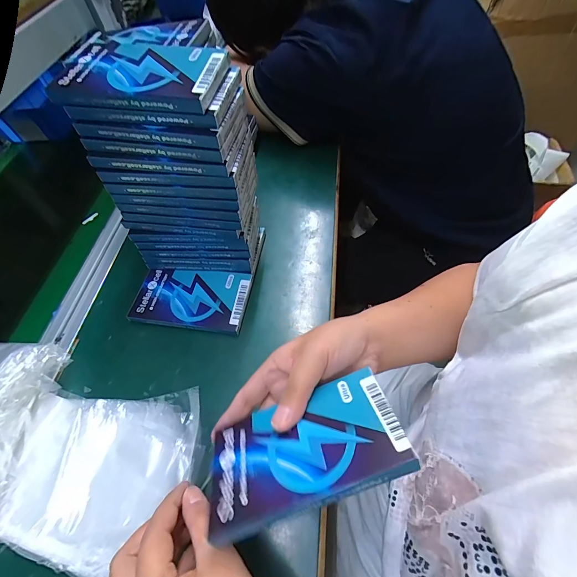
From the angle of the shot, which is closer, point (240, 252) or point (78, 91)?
point (78, 91)

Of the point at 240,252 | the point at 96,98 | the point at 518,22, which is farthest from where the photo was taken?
the point at 518,22

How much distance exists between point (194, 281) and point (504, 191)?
0.66m

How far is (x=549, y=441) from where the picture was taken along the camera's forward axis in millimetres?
163

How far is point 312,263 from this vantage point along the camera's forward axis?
0.41m

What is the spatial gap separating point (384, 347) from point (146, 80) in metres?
0.29

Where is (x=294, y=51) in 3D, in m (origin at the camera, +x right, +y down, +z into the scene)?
(0.009, -0.317, 0.423)

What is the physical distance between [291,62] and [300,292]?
0.32 meters

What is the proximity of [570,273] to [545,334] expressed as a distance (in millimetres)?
37

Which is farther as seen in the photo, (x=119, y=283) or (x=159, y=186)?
(x=119, y=283)

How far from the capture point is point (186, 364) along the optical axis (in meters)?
0.34

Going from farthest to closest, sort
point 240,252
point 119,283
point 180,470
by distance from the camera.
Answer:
point 119,283 → point 240,252 → point 180,470

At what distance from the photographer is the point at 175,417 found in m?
0.30

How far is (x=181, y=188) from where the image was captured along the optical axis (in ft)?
0.98

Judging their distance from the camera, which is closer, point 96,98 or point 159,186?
point 96,98

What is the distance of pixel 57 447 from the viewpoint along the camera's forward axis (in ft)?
0.96

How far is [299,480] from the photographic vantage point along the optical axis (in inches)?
7.61

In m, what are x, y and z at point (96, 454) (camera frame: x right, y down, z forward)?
(-0.179, 0.155, 0.294)

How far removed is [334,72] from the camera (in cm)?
43.0

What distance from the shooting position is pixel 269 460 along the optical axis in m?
0.21

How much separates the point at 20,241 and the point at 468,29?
0.94m

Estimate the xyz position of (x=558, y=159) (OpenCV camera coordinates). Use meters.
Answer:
(0.861, -0.412, 1.005)

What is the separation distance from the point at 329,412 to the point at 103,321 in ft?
0.98
